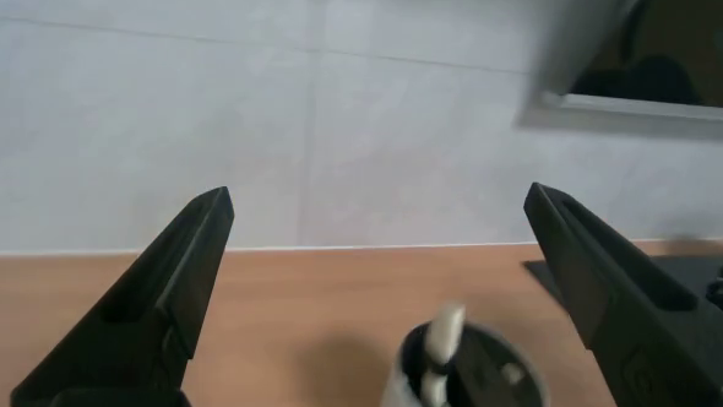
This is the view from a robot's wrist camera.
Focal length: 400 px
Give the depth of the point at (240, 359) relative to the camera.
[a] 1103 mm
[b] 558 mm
[b] 558 mm
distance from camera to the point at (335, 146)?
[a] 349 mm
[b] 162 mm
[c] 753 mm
[c] 753 mm
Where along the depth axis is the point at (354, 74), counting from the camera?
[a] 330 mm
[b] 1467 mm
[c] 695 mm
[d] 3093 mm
[c] 695 mm
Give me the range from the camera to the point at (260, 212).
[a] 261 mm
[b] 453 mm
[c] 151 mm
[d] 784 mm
[d] 784 mm
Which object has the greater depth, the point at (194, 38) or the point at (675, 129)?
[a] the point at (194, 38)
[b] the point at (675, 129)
[b] the point at (675, 129)
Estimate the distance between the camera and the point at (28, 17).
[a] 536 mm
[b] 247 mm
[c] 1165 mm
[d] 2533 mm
[a] 536 mm
